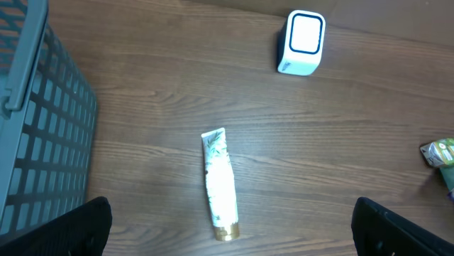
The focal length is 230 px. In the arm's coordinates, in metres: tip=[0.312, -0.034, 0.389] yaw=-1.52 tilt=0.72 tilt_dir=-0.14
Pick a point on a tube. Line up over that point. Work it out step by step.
Tube: pixel (220, 180)
Going straight down, the gripper lands at: (195, 192)
Offset right in the picture ≈ 0.044 m
Offset up in the picture ≈ 0.022 m
Picture right, in the arm's axes = (cos(yaw), sin(yaw)) = (cos(-1.52), sin(-1.52)) = (0.051, -0.999)
Picture up, in the arm's axes = (-sin(yaw), cos(yaw)) = (0.999, 0.051)
Move = offset right × picture right + offset up × picture up = 0.044 × (0.051, -0.999) + 0.022 × (0.999, 0.051) = (0.024, -0.043) m
New position = tip + move = (0.312, -0.034) + (0.024, -0.043) = (0.336, -0.077) m
Distance to move = √(0.024² + (-0.043)²) = 0.049 m
Lined up to begin with (within 0.02 m)? 0.049 ≥ 0.02, so no
